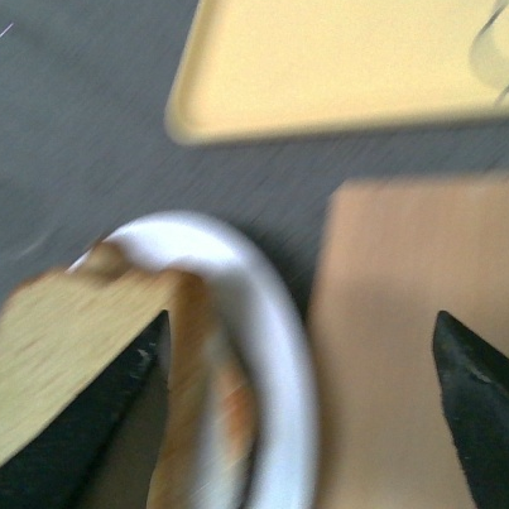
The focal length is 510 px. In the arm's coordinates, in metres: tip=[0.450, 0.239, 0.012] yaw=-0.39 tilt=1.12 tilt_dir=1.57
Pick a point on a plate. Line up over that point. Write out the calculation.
Plate: at (193, 243)
Spot straight below the gripper: (454, 383)
Offset right in the image ≈ -0.112 m
Offset up in the image ≈ 0.074 m
Image right, in the arm's axes = (cos(yaw), sin(yaw)) = (cos(-0.39), sin(-0.39)) = (0.925, -0.380)
Image up, in the arm's axes = (-sin(yaw), cos(yaw)) = (0.380, 0.925)
Move = offset right * image right + offset up * image up = -0.112 * (0.925, -0.380) + 0.074 * (0.380, 0.925) = (-0.075, 0.111) m
New position = tip + move = (0.450, 0.239) + (-0.075, 0.111) = (0.375, 0.350) m
Distance to move = sqrt((-0.075)^2 + 0.111^2) = 0.134 m
Lined up before the move (within 0.02 m)? 0.134 >= 0.02, so no
